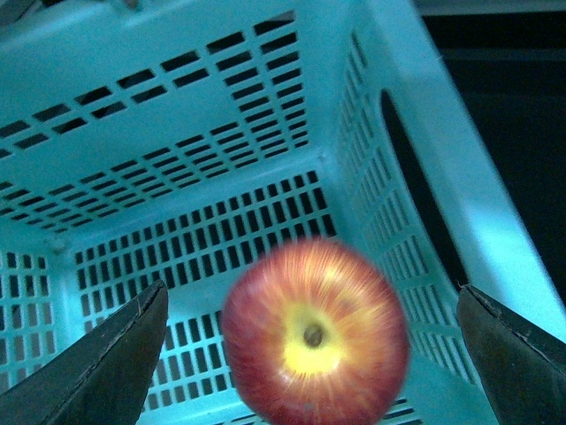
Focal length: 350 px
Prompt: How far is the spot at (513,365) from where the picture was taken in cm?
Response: About 7.9 centimetres.

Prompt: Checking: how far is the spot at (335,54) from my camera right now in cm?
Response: About 23.1 centimetres.

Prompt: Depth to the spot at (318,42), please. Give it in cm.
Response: About 22.7 centimetres.

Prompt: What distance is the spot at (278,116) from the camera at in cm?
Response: About 28.8 centimetres.

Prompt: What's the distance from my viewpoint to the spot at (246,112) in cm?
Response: About 27.2 centimetres.

